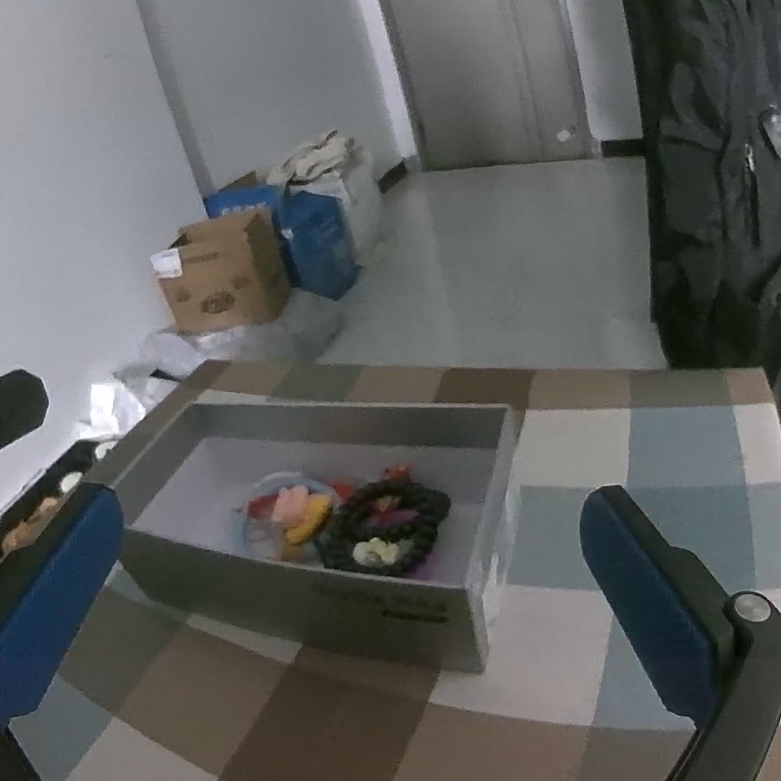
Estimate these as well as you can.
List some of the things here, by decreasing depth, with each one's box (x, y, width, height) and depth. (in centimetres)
- blue box: [204, 176, 154, 124], 145.9 cm
- clear plastic bag: [139, 291, 203, 88], 128.8 cm
- brown cardboard box: [152, 209, 138, 124], 120.5 cm
- clear plastic bag: [75, 363, 100, 80], 110.6 cm
- gray cardboard box: [115, 403, 402, 269], 28.9 cm
- black braided hair tie: [316, 469, 136, 108], 24.1 cm

